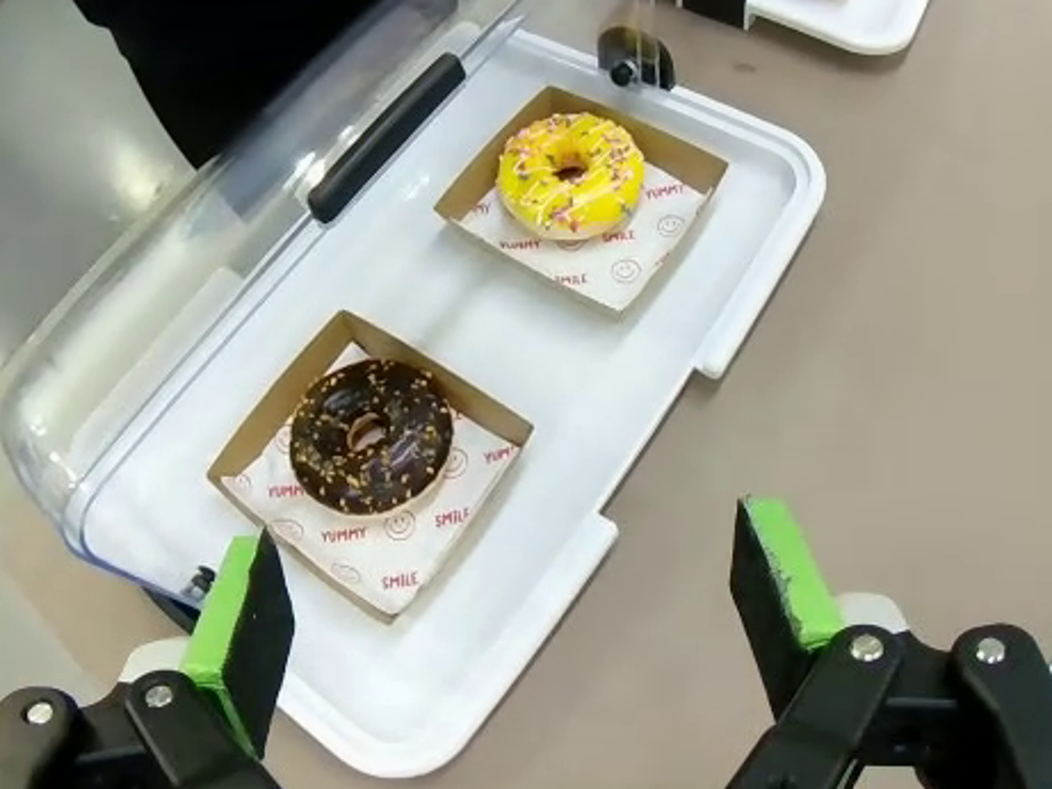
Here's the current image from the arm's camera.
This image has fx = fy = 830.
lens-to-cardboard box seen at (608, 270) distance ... 50.7 cm
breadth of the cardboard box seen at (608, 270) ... 14.3 cm
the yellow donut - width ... 9.1 cm
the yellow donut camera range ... 54.3 cm
